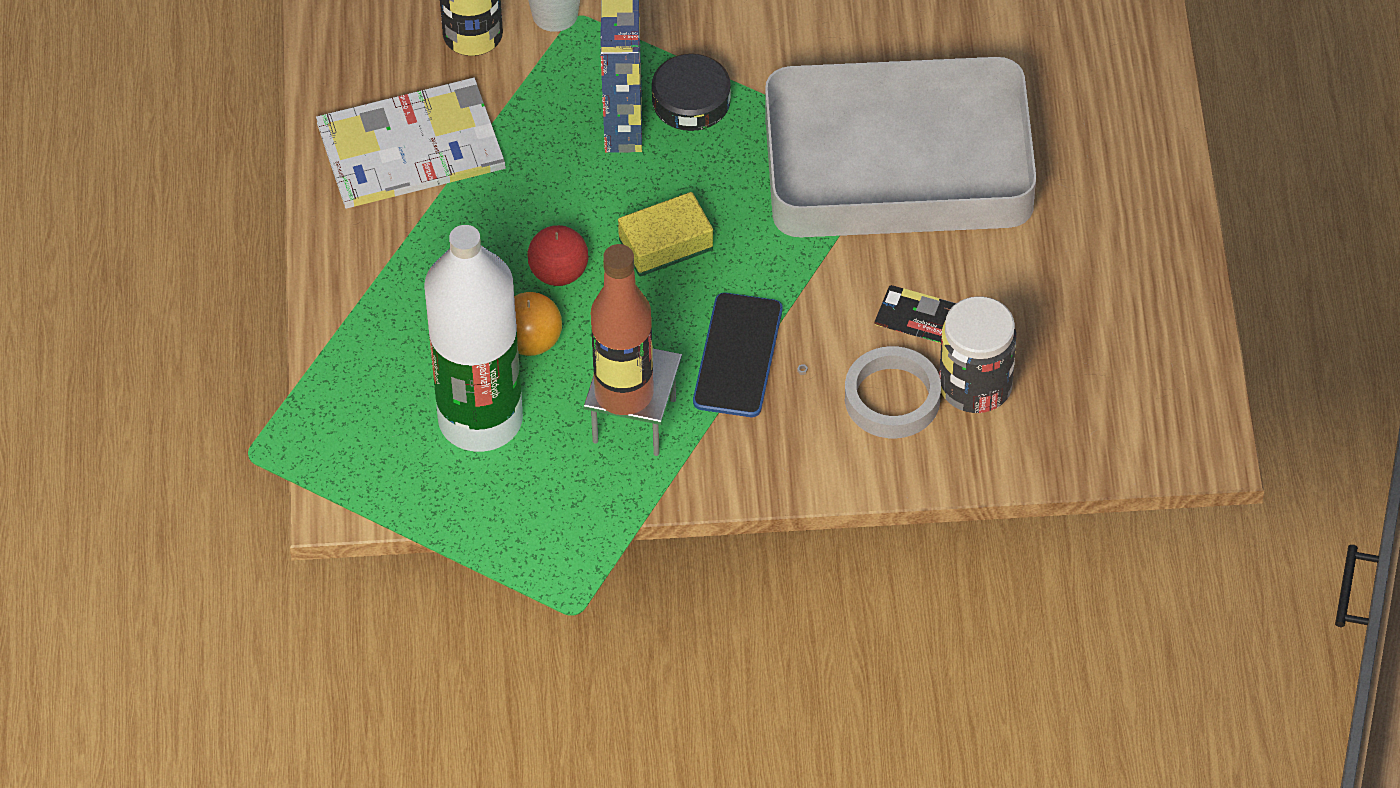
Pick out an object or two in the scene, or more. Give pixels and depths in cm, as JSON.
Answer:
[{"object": "sponge", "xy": [666, 233], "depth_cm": 480.9}, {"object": "card", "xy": [913, 313], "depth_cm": 479.5}]

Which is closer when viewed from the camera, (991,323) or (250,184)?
(991,323)

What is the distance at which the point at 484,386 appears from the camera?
4.606 m

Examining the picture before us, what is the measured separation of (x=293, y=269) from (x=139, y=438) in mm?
772

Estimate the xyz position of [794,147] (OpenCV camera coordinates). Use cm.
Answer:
(10.2, -26.5, 491.6)

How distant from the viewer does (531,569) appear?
4.618m

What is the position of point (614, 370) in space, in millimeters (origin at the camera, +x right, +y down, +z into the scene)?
(-85, -23, 4570)

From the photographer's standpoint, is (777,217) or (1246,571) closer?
(777,217)

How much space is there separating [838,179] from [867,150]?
0.165 feet

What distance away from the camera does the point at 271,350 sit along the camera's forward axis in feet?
18.424

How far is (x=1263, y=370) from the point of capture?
558.5cm

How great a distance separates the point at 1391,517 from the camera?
505.7 centimetres

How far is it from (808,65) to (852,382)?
1.303 ft

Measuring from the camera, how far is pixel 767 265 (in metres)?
4.831

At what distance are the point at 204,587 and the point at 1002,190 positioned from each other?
1.149 metres

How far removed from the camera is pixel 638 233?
189.33 inches

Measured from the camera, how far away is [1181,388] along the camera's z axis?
4739 millimetres

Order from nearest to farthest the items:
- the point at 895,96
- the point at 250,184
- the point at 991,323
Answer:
the point at 991,323 < the point at 895,96 < the point at 250,184
